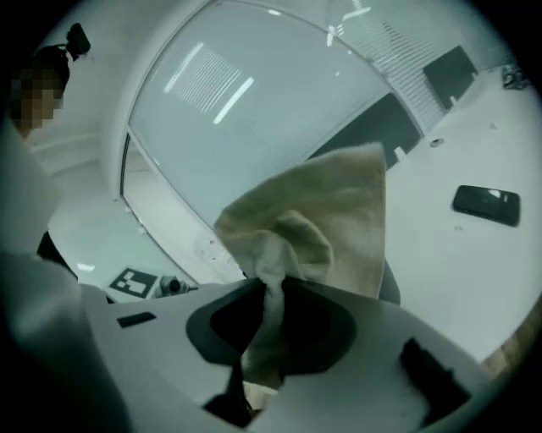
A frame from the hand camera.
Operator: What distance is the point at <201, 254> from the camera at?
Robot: 146.2 centimetres
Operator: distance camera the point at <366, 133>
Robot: 38.9 centimetres
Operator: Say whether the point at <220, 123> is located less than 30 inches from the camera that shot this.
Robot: Yep
